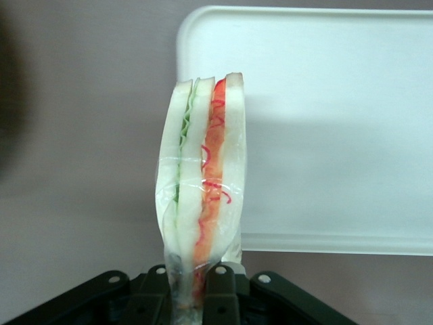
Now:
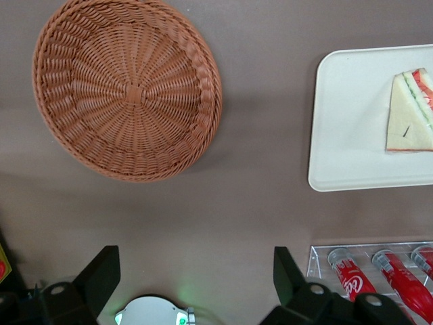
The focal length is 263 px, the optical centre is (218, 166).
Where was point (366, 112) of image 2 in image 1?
[274, 125]
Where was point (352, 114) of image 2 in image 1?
[250, 126]
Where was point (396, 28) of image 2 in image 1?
out of view
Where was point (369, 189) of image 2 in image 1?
[289, 252]
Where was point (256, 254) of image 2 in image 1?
out of view
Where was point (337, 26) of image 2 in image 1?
out of view
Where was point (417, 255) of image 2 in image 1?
out of view
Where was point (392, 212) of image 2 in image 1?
[327, 291]
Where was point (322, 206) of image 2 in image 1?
hidden
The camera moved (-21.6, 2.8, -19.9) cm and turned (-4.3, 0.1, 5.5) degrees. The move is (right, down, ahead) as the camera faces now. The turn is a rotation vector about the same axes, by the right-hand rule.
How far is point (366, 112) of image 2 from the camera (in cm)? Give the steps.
Match in image 1: (274, 125)
Lens distortion: small
Without the rotation = (274, 125) rotated by (4.3, -0.1, -5.5) degrees = (269, 99)
Disparity in x = 269 - 366 = -97 px
Pixels from centre = 269 - 218 = 51 px
Depth = (focal length · move right - pixels from centre · move ahead) / disparity = (263 · (-21.6) - 51 · (-19.9)) / (-97) = (-5680.8 - (-1014.9)) / (-97) = -4665.9 / (-97) = 48.1 cm
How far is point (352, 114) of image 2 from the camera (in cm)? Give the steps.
Match in image 1: (250, 126)
Lens distortion: small
Without the rotation = (250, 126) rotated by (4.3, -0.1, -5.5) degrees = (245, 103)
Disparity in x = 245 - 352 = -107 px
Pixels from centre = 245 - 218 = 27 px
Depth = (focal length · move right - pixels from centre · move ahead) / disparity = (263 · (-21.6) - 27 · (-19.9)) / (-107) = (-5680.8 - (-537.3)) / (-107) = -5143.5 / (-107) = 48.1 cm
